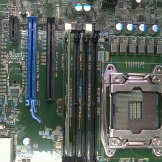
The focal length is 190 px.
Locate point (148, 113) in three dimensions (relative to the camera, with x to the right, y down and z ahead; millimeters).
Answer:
(75, 37, 220)

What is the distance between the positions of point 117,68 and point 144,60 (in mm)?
34

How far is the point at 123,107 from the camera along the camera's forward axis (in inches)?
8.55

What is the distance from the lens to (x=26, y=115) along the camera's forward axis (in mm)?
206

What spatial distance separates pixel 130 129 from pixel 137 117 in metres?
0.015

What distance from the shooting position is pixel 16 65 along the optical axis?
0.210 m

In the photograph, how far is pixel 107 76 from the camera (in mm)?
219

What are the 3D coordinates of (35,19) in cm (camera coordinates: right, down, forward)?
(-5.0, -6.7, 20.8)

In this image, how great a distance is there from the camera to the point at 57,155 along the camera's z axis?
207mm

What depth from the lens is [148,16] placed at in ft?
0.763

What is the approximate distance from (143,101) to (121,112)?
2.8 cm

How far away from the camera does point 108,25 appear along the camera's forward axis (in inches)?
8.90

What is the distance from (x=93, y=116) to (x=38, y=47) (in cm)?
10.0

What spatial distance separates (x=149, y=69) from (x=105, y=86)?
2.19 inches

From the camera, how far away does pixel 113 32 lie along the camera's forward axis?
226 mm

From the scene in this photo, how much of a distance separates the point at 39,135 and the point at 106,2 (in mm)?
164

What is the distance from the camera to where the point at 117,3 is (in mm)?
220

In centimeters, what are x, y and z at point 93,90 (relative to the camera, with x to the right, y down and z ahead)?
(1.4, 1.1, 21.6)
